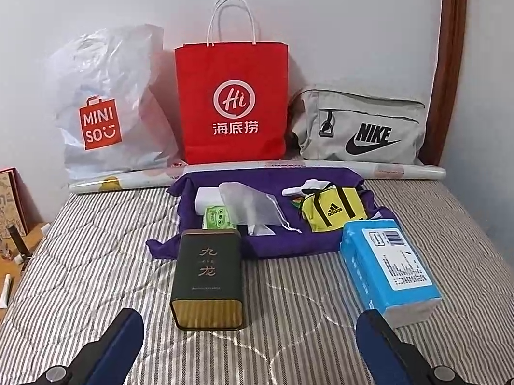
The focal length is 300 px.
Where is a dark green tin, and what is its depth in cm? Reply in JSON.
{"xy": [208, 281], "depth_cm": 32.3}
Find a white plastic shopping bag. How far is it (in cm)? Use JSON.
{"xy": [105, 105], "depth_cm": 48.1}
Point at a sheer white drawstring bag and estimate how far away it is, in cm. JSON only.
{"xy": [250, 206], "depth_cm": 48.2}
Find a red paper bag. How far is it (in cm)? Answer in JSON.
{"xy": [233, 102], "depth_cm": 56.8}
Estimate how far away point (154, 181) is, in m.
0.573
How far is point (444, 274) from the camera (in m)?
0.410
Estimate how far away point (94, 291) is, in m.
0.384
